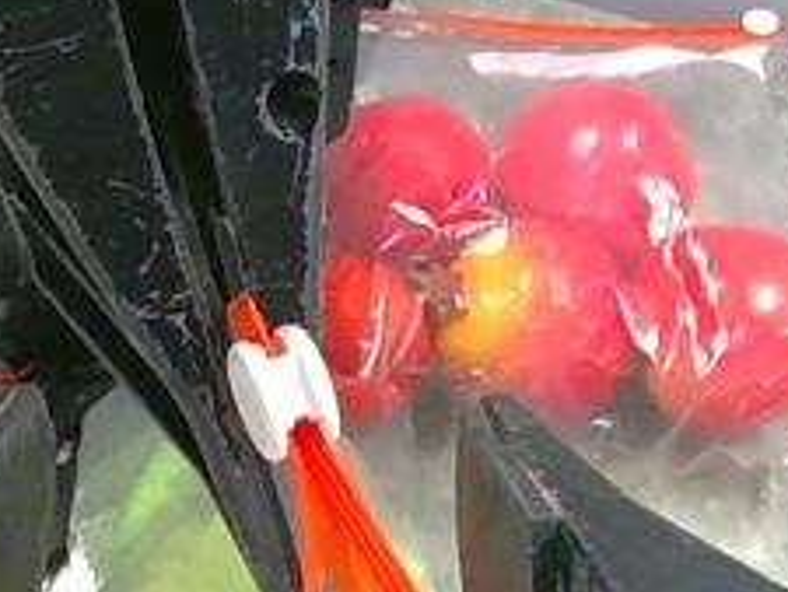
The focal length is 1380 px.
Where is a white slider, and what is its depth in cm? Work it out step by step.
Location: (285, 387)
Opposite edges: (241, 409), (326, 377)
Span in pixels = √((326 − 241)² + (409 − 377)²) = 91 px
True span ≈ 1.2 cm
Depth = focal length × true span ÷ span in pixels = 1380 × 1.2 ÷ 91 = 18.2 cm
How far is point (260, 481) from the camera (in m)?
0.192
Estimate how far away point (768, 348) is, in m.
0.489
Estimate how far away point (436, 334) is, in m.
0.506
